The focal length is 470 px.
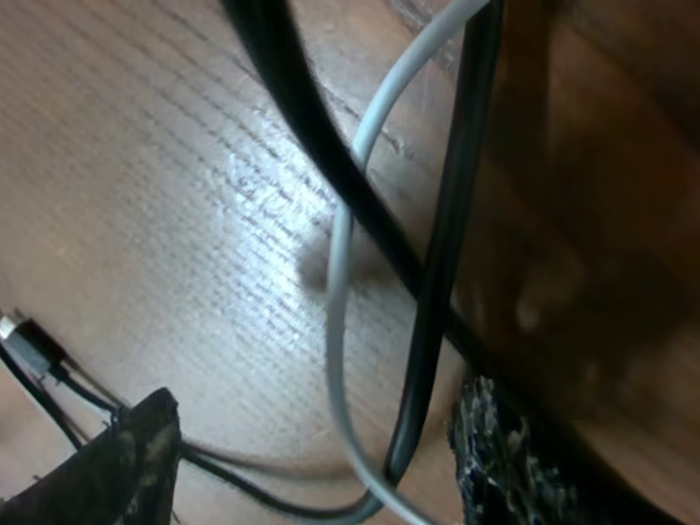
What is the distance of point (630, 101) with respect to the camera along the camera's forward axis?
0.068 m

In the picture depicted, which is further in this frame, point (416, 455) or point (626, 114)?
point (416, 455)

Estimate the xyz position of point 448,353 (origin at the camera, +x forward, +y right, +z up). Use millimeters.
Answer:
(100, 20, -19)

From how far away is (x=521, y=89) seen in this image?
0.072 m

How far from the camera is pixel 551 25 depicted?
0.067m

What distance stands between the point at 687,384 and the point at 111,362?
0.156 meters

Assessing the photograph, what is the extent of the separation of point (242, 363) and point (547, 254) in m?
0.082

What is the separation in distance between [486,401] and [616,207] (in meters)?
0.039

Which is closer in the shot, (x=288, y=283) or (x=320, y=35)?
(x=320, y=35)

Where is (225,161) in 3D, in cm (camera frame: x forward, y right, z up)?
(9.8, -2.7, 2.2)

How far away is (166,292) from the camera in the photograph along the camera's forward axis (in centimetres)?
12.6

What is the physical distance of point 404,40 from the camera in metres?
0.075

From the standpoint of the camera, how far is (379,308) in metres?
0.101

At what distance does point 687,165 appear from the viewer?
0.229ft

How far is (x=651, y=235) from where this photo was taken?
0.076 meters

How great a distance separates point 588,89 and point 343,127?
0.125 ft

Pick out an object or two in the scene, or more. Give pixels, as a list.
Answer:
- short white cable (331, 308)

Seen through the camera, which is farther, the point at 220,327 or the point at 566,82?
the point at 220,327
